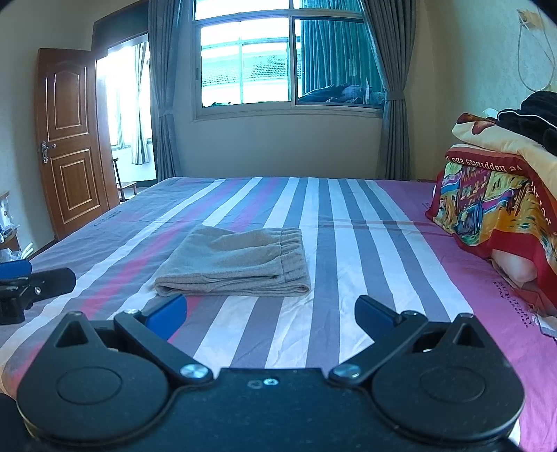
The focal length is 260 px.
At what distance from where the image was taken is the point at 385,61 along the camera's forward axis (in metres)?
1.567

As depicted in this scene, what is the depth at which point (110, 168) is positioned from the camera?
2.395 m

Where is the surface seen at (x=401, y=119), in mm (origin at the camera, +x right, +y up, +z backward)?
(1093, 925, -1716)

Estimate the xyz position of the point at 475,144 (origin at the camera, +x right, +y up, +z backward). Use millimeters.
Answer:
(667, 286, -580)

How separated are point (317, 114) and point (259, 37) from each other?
3.101 feet

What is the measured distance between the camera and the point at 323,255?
579 millimetres

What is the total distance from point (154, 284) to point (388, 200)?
2.973 ft

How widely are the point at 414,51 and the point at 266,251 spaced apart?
2299 mm

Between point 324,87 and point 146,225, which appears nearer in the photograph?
point 146,225

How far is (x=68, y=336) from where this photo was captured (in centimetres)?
6.4

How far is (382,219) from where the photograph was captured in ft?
2.530

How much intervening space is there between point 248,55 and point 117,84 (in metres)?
2.814

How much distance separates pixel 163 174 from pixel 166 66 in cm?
94.8

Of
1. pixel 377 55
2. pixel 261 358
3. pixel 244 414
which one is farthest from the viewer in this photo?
pixel 377 55

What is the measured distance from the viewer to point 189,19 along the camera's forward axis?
1.649 meters

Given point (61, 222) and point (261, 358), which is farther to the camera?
point (61, 222)

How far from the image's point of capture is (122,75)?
3185mm

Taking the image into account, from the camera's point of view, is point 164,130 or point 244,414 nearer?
point 244,414

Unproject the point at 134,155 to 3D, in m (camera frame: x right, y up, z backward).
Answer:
(-2.074, 1.249, -3.558)

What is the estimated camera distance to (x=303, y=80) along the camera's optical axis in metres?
2.037

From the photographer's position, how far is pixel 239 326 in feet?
1.253

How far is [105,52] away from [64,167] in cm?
130.9

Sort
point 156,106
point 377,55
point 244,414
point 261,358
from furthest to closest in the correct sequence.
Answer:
point 156,106, point 377,55, point 261,358, point 244,414
